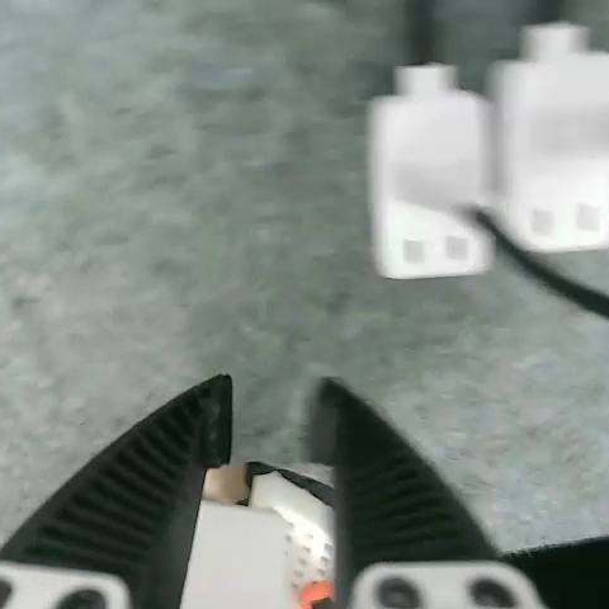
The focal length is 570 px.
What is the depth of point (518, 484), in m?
0.24
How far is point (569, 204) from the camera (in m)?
0.15
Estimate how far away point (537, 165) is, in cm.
15.1
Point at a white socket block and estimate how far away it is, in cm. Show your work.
Pixel: (429, 127)
Endpoints: (425, 65), (433, 275)
Apparent span = √((433 − 425)² + (275 − 65)²) = 210 px
Real span ≈ 5.7 cm
Distance from the camera = focal length × real span ÷ apparent span = 570 × 5.7 ÷ 210 = 15.5 cm
